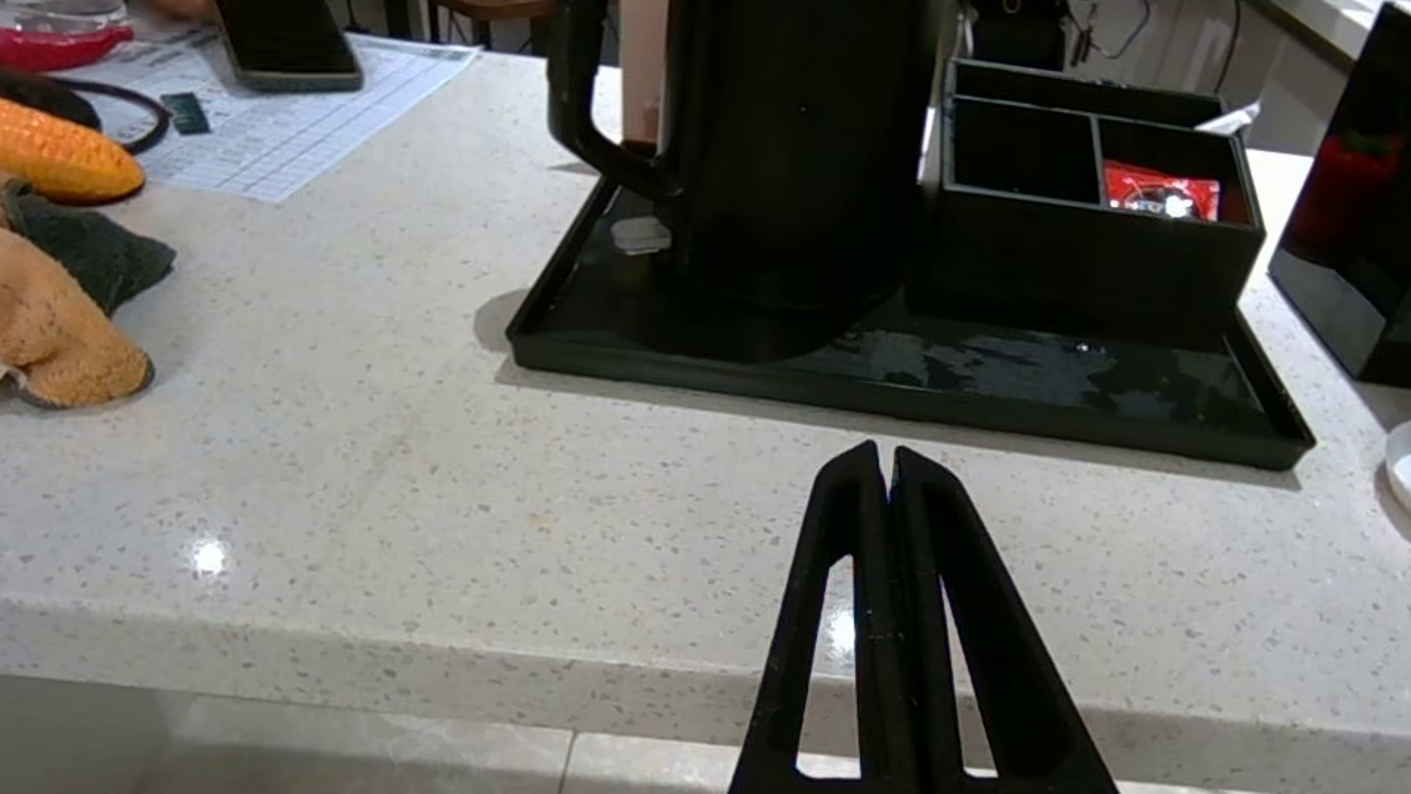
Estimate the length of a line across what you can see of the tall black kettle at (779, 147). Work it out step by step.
True span ≈ 16.5 cm
Opposite edges: (566, 147), (921, 147)
Apparent span = 921 - 566 = 355 px
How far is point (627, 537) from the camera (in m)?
0.346
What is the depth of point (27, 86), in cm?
58.6
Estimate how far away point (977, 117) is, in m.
0.528
